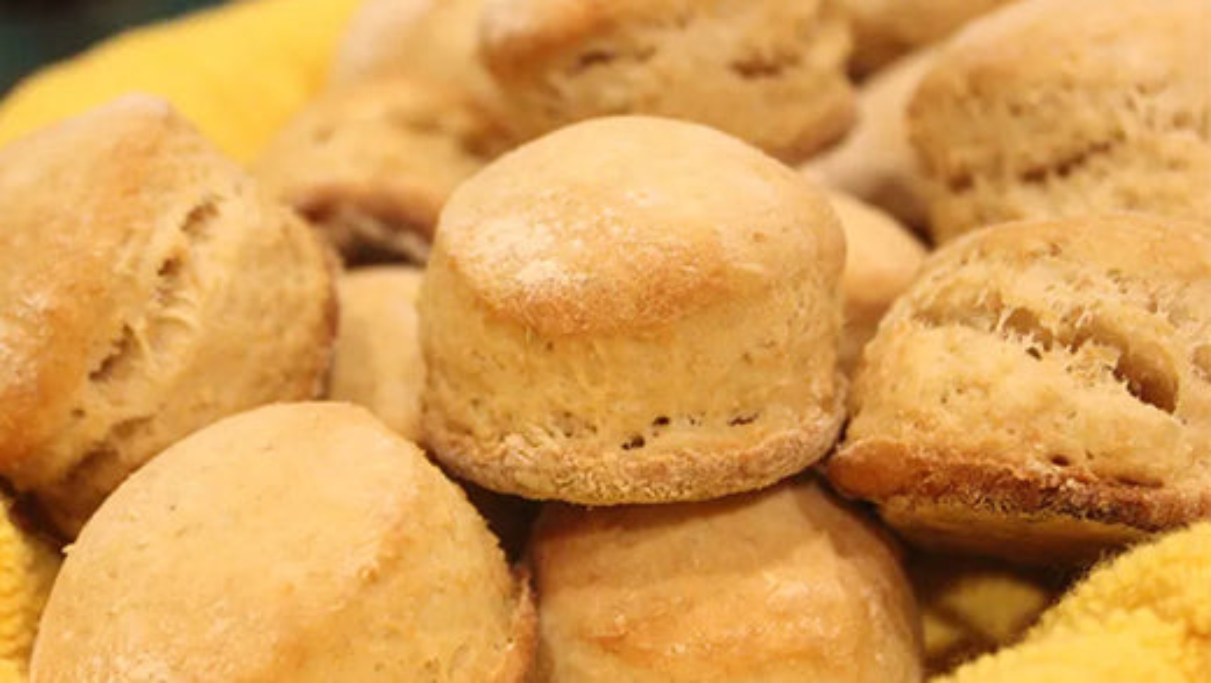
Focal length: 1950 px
I want to know how far the golden brown biscuit at 285,567 is from the point at 599,157. (Unit: centimetres) Leave out the unit.
8
The point at 1160,511 is less than 13 cm from camera, true?
No.
Depth to the golden brown biscuit at 285,567, please. (Unit: centimetres) Leave out the unit.
26
Relative to the camera, is the point at 981,94 nearer than the point at 599,157?
No.
How far are the point at 981,94 and the point at 29,229 from each other (centimetres)? Leave out the unit.
16
Checking: how far is the point at 29,229 from my camera right now (centimetres)? Leave out the unit.
29
